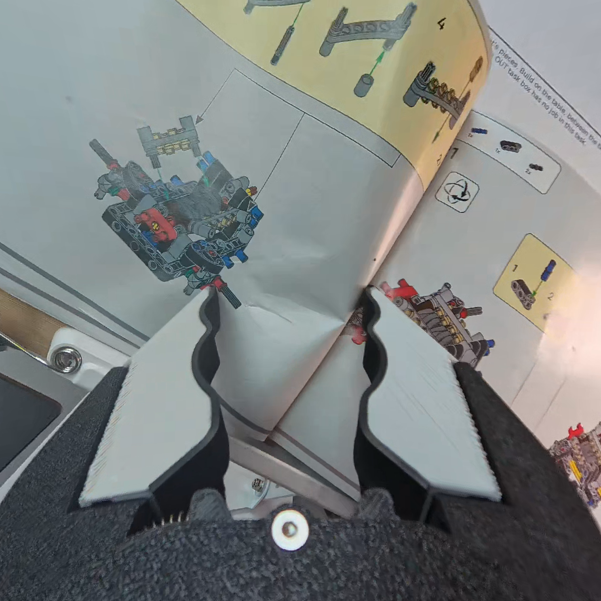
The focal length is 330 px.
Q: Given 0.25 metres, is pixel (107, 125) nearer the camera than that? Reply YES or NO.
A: YES.
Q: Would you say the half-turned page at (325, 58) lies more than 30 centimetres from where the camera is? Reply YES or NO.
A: NO.
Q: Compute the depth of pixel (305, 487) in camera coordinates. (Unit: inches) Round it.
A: 6 inches.
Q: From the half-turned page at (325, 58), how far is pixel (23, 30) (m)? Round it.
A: 0.13 metres.
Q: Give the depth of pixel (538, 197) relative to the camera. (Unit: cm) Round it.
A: 16 centimetres.
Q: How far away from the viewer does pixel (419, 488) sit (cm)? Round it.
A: 6 centimetres.
